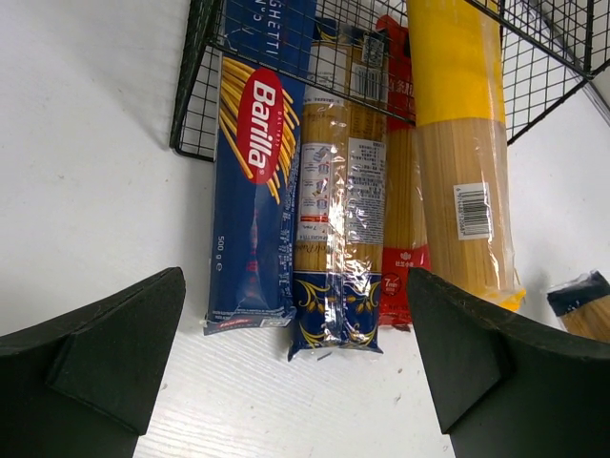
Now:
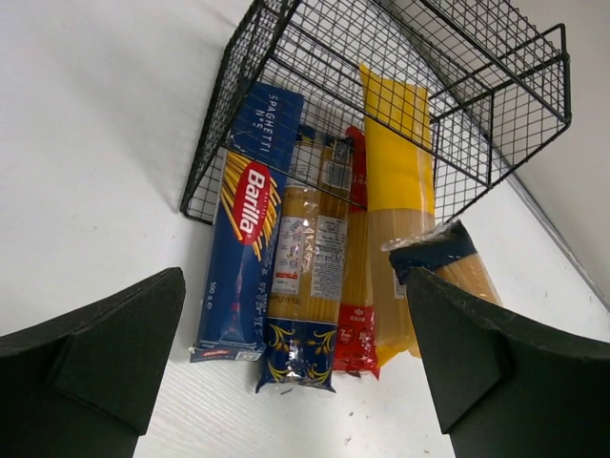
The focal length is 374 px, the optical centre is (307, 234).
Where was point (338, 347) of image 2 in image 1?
[383, 300]
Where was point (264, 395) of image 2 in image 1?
[299, 361]
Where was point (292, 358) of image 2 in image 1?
[328, 319]
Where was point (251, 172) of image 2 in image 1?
[256, 84]
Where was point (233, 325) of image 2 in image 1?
[251, 290]
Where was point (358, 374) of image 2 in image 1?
[407, 328]
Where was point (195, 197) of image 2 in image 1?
[188, 126]
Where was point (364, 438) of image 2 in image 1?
[415, 395]
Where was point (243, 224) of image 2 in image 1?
[252, 157]
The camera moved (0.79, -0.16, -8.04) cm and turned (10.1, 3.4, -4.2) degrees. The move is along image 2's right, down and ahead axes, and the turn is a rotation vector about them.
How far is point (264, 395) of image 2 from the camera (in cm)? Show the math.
In image 1: (299, 361)
Lens distortion: small
With the camera's turn undone = (299, 361) rotated by (-10.1, -3.4, 4.2) degrees = (262, 439)
Shift in y = 439 - 395 = 44 px
Pixels from centre = 439 - 234 = 205 px
Depth = (focal length * move down - pixels from centre * move ahead) / shift = (374 * (-0.16) - 205 * (-8.04)) / 44 = (-59.84 - (-1648.2)) / 44 = 1588.36 / 44 = 36.1 cm
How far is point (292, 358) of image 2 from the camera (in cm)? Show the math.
In image 1: (328, 319)
Lens distortion: small
With the camera's turn undone = (328, 319) rotated by (-10.1, -3.4, 4.2) degrees = (297, 392)
Shift in y = 392 - 358 = 34 px
Pixels from centre = 392 - 234 = 158 px
Depth = (focal length * move down - pixels from centre * move ahead) / shift = (374 * (-0.16) - 158 * (-8.04)) / 34 = (-59.84 - (-1270.32)) / 34 = 1210.48 / 34 = 35.6 cm
